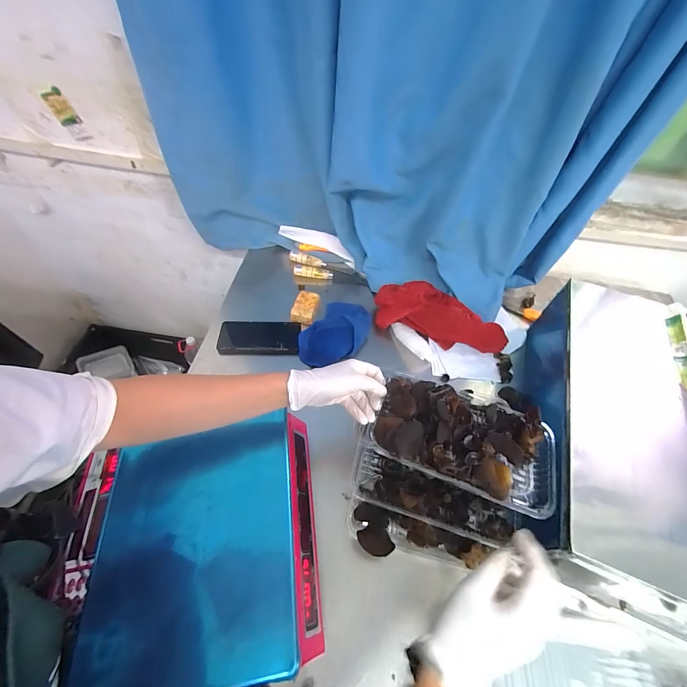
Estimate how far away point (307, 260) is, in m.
0.81
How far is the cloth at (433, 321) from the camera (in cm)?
69.9
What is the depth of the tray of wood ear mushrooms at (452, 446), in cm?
43.5
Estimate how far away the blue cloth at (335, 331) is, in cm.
69.3
